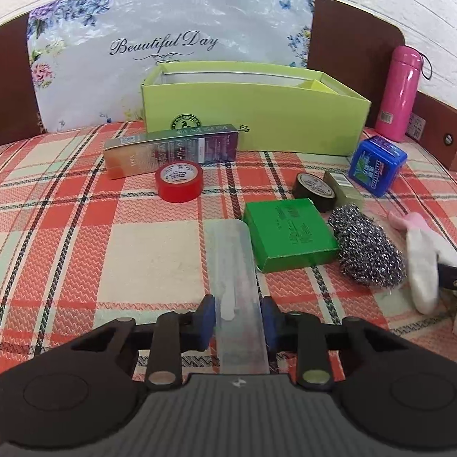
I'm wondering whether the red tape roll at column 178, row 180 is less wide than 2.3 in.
yes
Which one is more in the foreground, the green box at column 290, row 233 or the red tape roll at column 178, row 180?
green box
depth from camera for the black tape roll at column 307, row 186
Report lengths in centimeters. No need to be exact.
24
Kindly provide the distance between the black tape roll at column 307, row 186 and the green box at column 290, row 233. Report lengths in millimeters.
75
